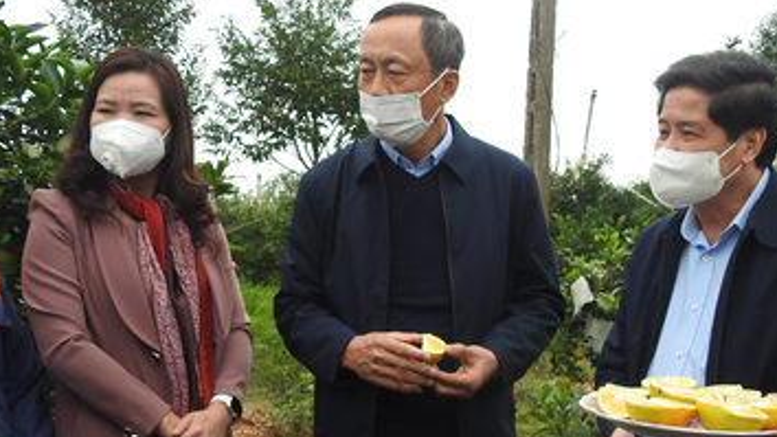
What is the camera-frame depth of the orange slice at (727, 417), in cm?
186.2
